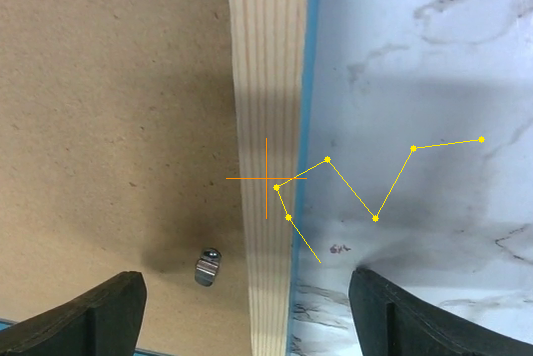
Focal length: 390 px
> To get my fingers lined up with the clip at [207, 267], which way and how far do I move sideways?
1.6 cm left
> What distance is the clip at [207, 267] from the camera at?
about 15.3 cm
